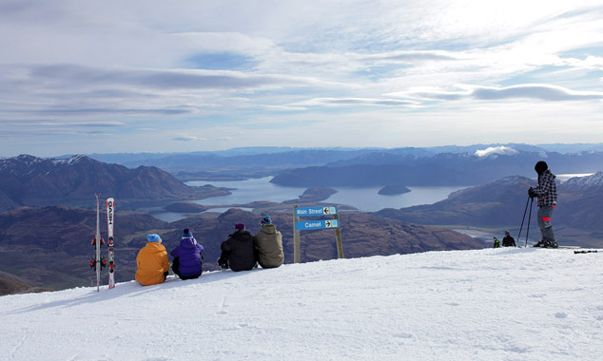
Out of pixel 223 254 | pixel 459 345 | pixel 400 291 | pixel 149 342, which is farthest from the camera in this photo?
pixel 223 254

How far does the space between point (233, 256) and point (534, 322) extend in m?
7.50

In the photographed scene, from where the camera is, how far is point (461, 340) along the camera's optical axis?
4.73 m

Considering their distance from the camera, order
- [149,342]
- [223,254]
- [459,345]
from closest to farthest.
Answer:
[459,345] < [149,342] < [223,254]

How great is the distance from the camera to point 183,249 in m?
10.2

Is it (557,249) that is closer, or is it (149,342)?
(149,342)

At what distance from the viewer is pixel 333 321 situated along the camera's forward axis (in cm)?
585

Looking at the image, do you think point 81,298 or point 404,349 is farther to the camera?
point 81,298

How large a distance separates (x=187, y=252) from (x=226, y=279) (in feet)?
4.39

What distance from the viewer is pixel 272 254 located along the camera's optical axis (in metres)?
10.9

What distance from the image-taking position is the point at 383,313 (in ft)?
19.6

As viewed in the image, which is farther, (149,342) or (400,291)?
(400,291)

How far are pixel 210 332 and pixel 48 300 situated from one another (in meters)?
6.29

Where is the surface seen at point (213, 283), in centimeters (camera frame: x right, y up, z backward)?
(-213, -249, -951)

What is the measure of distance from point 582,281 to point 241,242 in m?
7.61

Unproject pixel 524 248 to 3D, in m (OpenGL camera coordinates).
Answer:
(6.15, -1.87, -10.84)

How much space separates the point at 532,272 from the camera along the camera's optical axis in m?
7.73

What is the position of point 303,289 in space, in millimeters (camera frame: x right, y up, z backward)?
(49, -2242, -8102)

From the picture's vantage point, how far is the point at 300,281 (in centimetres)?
891

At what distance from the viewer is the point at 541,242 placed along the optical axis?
11508 millimetres

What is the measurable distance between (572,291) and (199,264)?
813 cm

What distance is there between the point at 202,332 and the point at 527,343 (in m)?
4.29

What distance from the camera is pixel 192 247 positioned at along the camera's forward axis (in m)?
10.3
